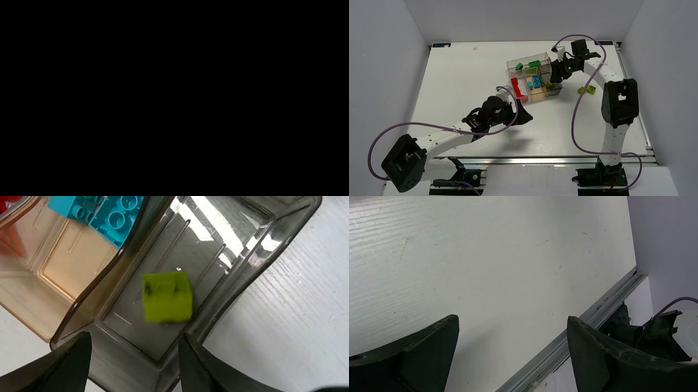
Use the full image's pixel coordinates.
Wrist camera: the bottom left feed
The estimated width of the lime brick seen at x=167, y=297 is 4 centimetres.
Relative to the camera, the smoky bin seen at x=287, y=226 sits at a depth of 15 centimetres.
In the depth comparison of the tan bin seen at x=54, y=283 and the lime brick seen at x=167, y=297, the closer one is the lime brick.
